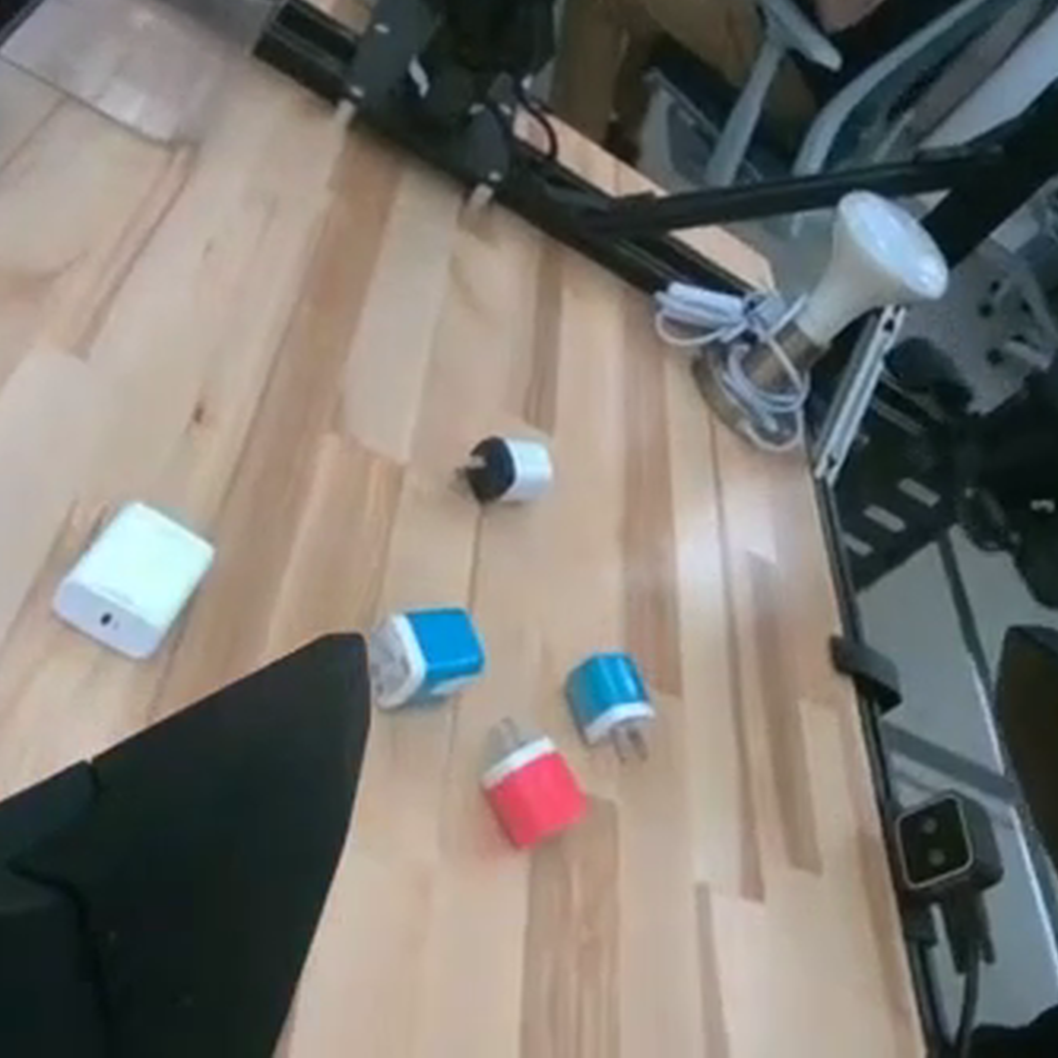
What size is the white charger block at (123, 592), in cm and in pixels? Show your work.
Physical size ≈ 5.0 cm
Edges: (94, 637), (172, 521)
Size in pixels = sqrt((172 - 94)^2 + (637 - 521)^2) = 140 px
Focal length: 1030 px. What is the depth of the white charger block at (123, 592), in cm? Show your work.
Depth = focal length * physical size / size in pixels = 1030 * 5.0 / 140 = 36.8 cm
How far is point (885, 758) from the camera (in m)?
0.622
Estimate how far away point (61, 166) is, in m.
0.510
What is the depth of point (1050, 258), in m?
4.360
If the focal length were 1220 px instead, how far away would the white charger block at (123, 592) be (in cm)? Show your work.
Depth = focal length * physical size / size in pixels = 1220 * 5.0 / 140 = 43.6 cm
